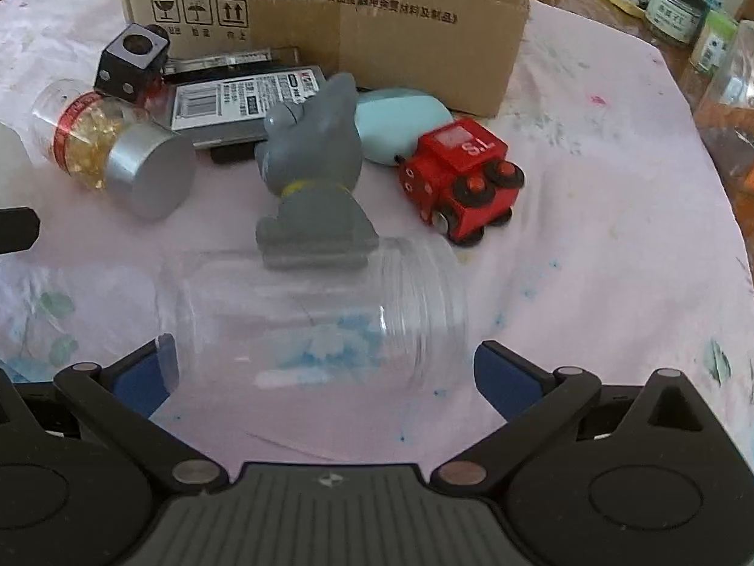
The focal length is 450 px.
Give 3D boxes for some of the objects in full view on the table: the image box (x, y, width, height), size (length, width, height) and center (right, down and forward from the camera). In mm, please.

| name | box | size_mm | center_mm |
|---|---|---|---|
| gray cat figurine | [255, 73, 123, 192] | [68, 41, 53] | [-26, -36, 170] |
| red toy truck | [398, 118, 126, 129] | [48, 48, 28] | [38, -44, 200] |

